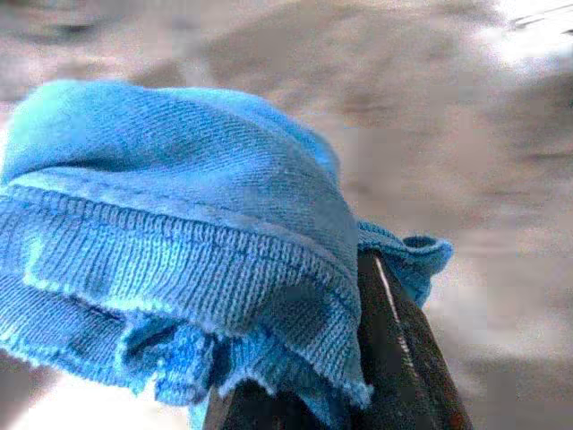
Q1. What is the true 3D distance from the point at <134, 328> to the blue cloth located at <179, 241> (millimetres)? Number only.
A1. 17

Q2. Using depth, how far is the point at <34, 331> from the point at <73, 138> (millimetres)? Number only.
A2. 34

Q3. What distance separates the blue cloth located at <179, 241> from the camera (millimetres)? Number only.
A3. 58

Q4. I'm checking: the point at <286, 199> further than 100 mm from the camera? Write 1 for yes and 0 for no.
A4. 0

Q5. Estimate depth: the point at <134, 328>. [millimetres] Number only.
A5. 61

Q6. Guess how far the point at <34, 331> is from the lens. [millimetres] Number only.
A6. 62

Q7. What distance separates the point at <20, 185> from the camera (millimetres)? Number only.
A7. 60

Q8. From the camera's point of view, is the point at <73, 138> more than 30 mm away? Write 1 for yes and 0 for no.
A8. 1

